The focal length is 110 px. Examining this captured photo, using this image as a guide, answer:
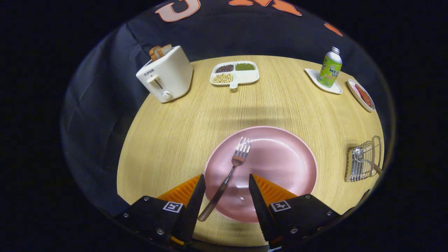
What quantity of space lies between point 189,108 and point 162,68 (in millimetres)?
160

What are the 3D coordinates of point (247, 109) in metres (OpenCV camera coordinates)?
(0.050, -0.060, 0.276)

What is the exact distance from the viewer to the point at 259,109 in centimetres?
26.9

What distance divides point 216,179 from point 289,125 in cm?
20.2

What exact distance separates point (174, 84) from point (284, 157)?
0.35 meters

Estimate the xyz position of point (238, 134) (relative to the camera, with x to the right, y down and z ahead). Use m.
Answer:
(0.021, 0.008, 0.217)

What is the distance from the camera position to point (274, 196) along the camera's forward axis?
0.274 ft

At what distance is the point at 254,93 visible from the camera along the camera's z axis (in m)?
0.30

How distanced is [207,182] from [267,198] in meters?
0.13

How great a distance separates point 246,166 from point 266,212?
14.4 cm

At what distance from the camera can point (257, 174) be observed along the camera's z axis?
0.635 feet

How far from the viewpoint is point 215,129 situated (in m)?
0.27

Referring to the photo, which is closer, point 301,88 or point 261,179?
point 261,179

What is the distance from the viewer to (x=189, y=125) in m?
0.29

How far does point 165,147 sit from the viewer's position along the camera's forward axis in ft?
0.88

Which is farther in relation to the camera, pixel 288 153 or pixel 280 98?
pixel 280 98

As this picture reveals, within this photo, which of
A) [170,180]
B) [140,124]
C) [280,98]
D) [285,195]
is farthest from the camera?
[140,124]

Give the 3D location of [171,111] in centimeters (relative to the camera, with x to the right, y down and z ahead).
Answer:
(-17.7, -7.1, 33.2)

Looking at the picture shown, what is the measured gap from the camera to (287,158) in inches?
7.56

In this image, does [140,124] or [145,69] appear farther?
[140,124]

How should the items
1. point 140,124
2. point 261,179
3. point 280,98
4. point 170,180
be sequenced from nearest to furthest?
point 261,179
point 170,180
point 280,98
point 140,124

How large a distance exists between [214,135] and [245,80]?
21.1 centimetres

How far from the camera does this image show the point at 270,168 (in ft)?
0.64
